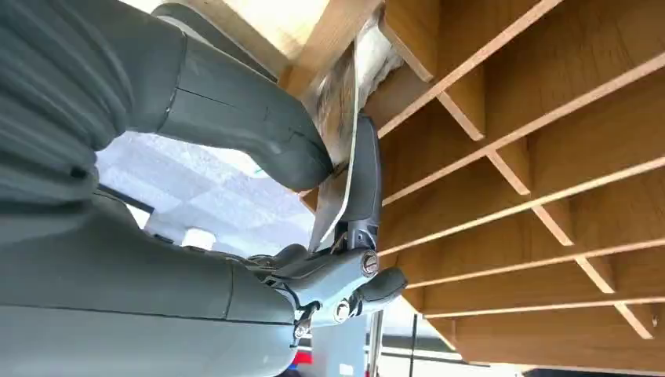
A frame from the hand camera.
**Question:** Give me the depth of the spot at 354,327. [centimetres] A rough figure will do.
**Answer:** 130 cm.

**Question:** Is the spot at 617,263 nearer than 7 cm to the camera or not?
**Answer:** No.

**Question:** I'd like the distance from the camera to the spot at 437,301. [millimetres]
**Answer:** 215 mm.

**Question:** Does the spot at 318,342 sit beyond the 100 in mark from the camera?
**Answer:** No.

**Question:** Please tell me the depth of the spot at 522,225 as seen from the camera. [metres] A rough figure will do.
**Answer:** 0.16 m.

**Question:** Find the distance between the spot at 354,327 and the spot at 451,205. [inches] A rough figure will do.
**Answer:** 49 in.

